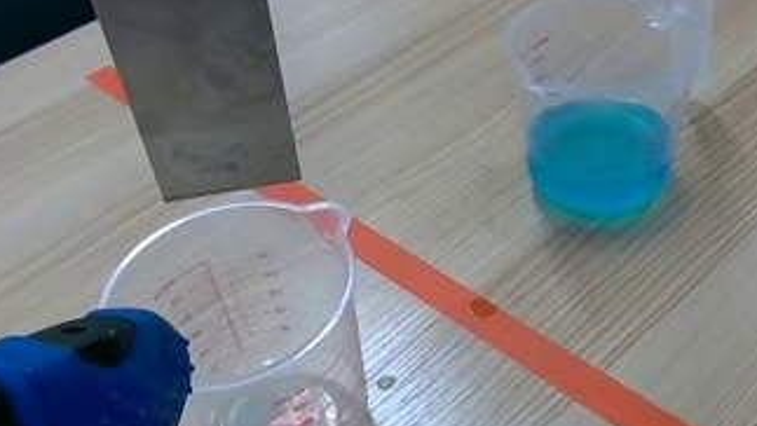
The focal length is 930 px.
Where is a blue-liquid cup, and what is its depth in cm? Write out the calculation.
Position in the image: (610, 59)
Opposite edges: (527, 112), (690, 91)
Size in the image = √((690 - 527)² + (112 - 91)²) = 164 px
Actual size ≈ 7.9 cm
Distance = focal length × actual size / size in the image = 930 × 7.9 / 164 = 44.8 cm
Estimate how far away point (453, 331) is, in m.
0.426
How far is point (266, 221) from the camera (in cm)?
36.0
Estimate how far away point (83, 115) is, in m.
0.573
